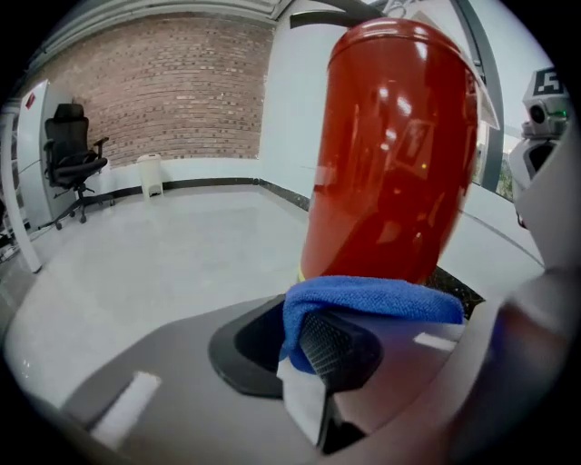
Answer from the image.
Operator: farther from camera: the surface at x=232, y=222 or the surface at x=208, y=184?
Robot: The surface at x=208, y=184
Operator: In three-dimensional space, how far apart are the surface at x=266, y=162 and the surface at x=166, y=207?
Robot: About 1.11 m
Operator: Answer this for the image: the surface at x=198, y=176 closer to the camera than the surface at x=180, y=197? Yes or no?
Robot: No
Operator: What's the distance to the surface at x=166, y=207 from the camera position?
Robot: About 0.77 m
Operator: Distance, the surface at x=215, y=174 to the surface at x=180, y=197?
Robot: About 0.65 m
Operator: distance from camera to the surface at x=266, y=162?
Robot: About 1.47 m
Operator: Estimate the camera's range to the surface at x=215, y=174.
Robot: About 1.51 m
